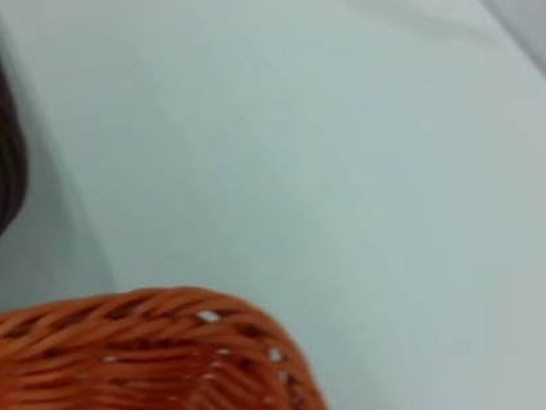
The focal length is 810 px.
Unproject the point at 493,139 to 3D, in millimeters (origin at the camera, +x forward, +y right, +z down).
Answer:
(485, 128, -38)

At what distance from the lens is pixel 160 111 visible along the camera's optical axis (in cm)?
44.0

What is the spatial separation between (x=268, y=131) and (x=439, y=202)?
3.94 inches

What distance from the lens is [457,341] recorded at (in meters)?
0.385

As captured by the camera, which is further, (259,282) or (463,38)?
(463,38)

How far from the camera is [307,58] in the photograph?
497 mm

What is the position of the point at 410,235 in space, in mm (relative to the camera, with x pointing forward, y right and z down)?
(422, 71, 16)

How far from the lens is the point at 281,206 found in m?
0.415

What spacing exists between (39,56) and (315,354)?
228 millimetres

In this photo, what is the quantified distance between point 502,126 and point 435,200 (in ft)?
0.278

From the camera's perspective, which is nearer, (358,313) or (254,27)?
(358,313)

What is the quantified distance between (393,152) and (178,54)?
0.447 feet

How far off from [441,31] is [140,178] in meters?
0.244

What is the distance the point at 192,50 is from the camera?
1.569 ft

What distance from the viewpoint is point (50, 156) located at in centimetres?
40.4

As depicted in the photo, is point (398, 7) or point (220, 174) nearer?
point (220, 174)

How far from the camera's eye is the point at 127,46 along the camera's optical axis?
46.9cm

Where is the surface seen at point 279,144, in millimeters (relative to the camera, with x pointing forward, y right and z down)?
(444, 4, -33)

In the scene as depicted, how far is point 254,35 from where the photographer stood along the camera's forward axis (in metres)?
0.500

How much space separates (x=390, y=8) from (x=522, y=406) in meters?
0.286

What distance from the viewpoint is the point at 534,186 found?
1.533ft
